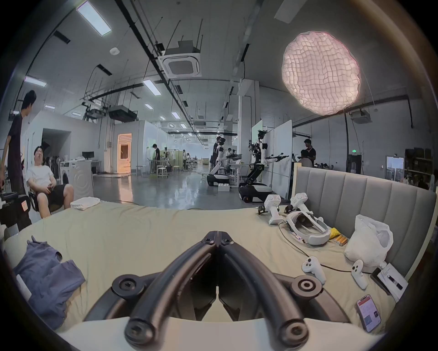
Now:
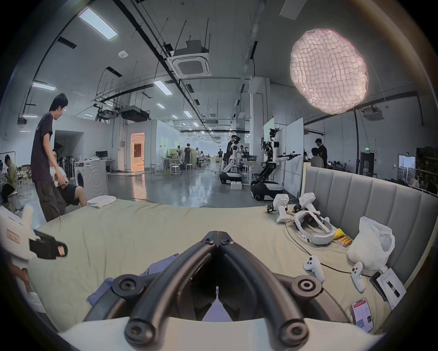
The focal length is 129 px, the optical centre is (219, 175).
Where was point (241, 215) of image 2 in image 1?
[232, 217]
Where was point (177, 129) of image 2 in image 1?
[164, 130]
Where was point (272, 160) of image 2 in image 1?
[260, 162]
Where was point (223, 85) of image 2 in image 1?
[212, 87]
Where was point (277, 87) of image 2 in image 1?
[265, 90]
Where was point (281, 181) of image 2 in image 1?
[269, 183]
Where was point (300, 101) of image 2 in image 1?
[288, 105]
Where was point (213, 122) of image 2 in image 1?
[201, 124]
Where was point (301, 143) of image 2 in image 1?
[289, 145]
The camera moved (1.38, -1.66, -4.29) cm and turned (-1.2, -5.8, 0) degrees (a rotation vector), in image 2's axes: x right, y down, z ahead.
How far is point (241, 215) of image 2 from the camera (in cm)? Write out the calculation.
In image 1: (232, 217)
Lens distortion: small
Corrected for the turn = (232, 217) rotated by (1.2, 5.8, 0) degrees = (245, 215)
Parallax in x = 245 - 241 = 4 px, too small to triangulate
Estimated depth ≈ 89.0 cm
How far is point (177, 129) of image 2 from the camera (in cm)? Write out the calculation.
In image 1: (164, 130)
Lens distortion: too large to triangulate
Estimated depth ≈ 732.1 cm
